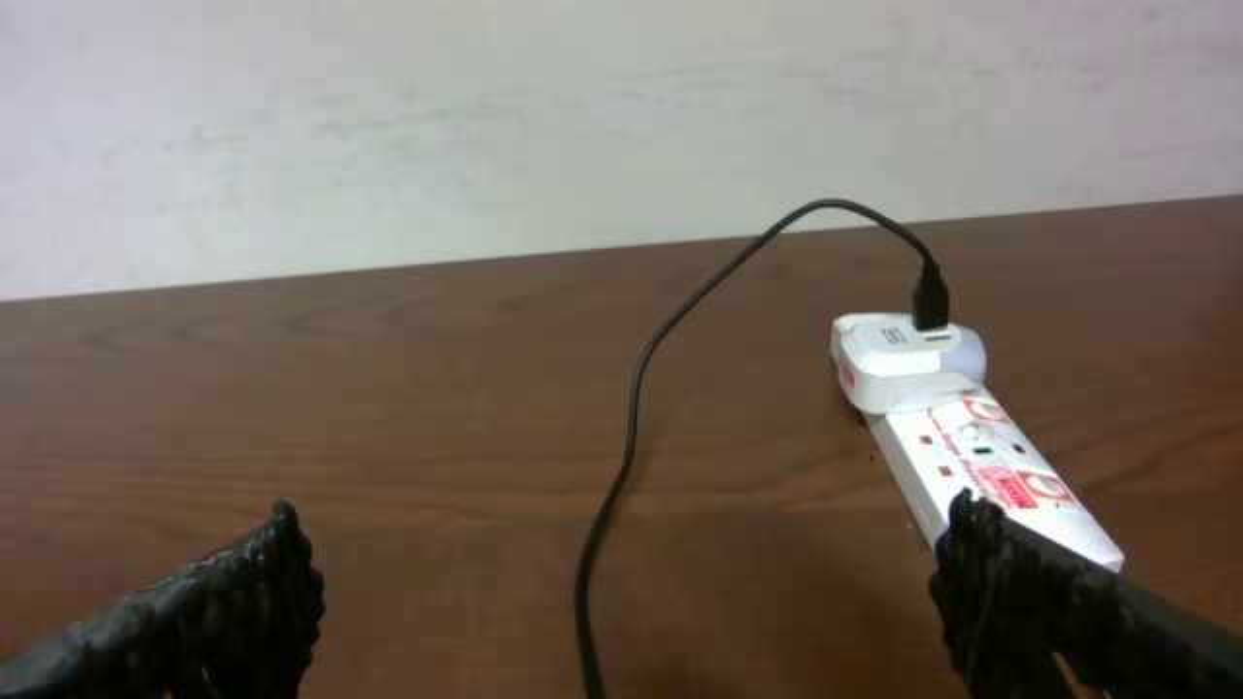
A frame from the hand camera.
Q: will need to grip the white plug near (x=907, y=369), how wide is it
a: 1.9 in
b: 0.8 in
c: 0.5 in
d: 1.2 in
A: a: 1.9 in
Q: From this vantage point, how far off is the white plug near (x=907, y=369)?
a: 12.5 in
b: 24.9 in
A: a: 12.5 in
